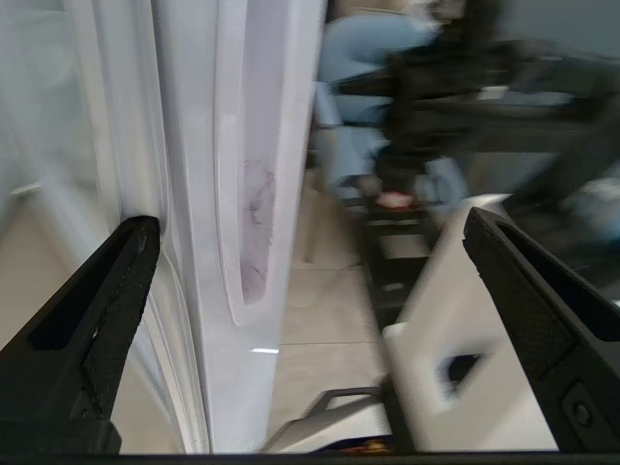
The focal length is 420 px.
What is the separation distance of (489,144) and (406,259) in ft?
0.645

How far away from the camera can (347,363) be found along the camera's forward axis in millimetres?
1430

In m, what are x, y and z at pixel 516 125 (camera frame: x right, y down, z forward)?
(0.267, -0.139, 0.565)

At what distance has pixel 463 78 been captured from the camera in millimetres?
515

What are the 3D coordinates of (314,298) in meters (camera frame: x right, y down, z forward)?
(0.016, 0.253, 1.630)

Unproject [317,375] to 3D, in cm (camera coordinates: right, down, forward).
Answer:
(2.2, 46.8, 137.2)

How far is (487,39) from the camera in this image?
48.5 cm

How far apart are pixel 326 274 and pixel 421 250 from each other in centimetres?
108.1

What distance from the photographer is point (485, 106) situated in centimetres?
54.5

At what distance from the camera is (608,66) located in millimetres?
531

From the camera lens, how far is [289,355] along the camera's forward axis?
139.8 cm

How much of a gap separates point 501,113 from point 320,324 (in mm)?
1115

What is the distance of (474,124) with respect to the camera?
0.557m

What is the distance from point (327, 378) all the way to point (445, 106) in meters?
1.049

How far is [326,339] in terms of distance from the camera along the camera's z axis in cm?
149.2

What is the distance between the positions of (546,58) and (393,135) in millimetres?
191

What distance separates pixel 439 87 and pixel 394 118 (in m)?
0.064

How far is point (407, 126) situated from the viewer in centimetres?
55.3
